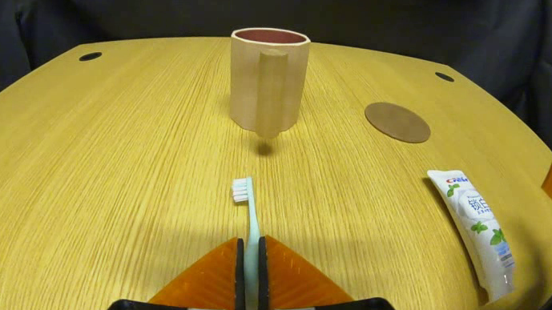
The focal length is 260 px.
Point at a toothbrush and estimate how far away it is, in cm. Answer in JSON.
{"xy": [243, 191], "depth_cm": 18.2}
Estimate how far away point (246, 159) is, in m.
0.214
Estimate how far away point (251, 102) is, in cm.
22.5
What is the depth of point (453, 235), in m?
0.146
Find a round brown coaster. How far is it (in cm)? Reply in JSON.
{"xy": [396, 122], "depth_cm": 27.9}
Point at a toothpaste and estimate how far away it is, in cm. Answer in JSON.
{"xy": [464, 210], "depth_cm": 14.1}
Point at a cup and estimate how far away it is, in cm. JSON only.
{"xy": [267, 50], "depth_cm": 18.1}
